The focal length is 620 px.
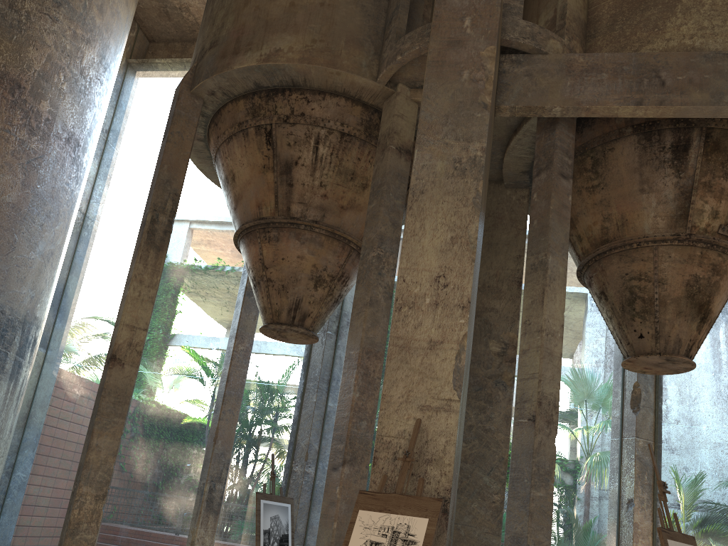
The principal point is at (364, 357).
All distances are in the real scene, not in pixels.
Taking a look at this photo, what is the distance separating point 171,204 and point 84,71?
12.9 feet

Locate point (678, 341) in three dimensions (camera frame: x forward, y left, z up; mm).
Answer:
(7248, -3649, 184)

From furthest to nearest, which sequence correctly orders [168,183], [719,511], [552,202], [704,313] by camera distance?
1. [719,511]
2. [168,183]
3. [704,313]
4. [552,202]

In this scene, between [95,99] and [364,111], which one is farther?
[95,99]

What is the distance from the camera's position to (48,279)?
9.72 m

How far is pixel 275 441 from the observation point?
130ft

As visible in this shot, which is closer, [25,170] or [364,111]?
[364,111]

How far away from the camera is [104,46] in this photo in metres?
10.3

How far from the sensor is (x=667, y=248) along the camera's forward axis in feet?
23.3

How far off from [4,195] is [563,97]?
23.9 feet

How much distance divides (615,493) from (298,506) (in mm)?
31686

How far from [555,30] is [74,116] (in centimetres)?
716

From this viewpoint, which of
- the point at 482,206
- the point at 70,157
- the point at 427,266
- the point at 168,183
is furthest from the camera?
the point at 70,157

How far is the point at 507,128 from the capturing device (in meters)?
8.04

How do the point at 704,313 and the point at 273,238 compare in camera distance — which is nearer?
the point at 704,313

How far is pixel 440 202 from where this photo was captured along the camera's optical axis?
17.6ft

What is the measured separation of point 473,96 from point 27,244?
676 centimetres

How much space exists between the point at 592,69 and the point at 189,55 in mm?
11015

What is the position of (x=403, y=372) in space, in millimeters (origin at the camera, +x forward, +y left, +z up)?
(4997, -316, -123)

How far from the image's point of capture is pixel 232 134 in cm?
820

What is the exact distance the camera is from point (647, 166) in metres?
7.06

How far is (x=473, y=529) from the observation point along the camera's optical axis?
8229mm

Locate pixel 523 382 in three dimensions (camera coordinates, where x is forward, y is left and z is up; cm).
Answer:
(636, -163, -26)
